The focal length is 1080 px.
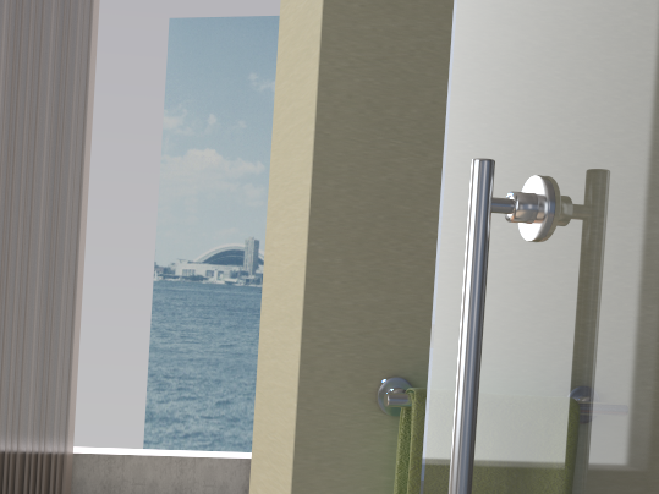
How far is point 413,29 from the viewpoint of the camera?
127cm

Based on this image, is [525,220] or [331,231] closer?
[525,220]

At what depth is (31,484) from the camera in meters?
4.66

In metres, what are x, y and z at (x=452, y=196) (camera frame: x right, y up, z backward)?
(0.10, 0.04, -0.92)

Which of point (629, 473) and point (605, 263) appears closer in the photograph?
point (629, 473)

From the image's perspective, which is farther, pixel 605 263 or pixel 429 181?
pixel 429 181

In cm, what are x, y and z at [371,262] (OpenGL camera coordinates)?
(5, -2, -125)

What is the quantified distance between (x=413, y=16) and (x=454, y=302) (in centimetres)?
48

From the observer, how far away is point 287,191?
1326 millimetres

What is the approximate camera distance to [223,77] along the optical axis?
3563 centimetres

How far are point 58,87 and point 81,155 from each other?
32 centimetres

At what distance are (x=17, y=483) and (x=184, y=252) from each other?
3118 cm

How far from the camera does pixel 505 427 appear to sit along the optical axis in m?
0.79

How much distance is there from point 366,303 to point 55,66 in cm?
380

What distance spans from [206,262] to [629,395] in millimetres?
35029

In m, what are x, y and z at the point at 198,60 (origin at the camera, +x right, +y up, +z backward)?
(-4.31, 6.12, -35.85)

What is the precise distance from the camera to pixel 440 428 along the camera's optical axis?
2.96ft

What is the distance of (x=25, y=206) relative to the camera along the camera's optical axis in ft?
15.4

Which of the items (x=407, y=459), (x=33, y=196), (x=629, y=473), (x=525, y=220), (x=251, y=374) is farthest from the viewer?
(x=251, y=374)

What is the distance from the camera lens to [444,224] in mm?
931

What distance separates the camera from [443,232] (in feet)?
3.05

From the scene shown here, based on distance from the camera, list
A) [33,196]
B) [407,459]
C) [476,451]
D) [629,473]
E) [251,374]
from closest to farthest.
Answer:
[629,473]
[476,451]
[407,459]
[33,196]
[251,374]

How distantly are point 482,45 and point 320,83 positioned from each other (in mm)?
375
